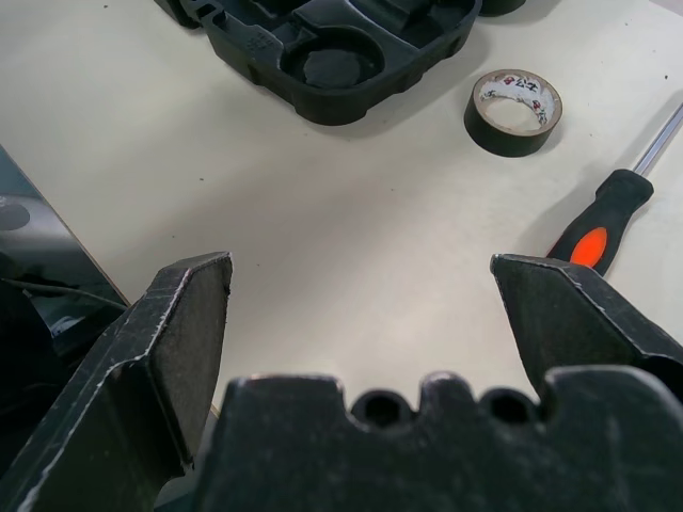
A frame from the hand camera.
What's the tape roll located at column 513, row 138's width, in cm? about 5 cm
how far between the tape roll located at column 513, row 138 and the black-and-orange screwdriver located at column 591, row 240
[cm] about 7 cm
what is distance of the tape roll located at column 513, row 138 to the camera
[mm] about 225 mm
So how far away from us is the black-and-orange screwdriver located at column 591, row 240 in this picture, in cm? about 20 cm
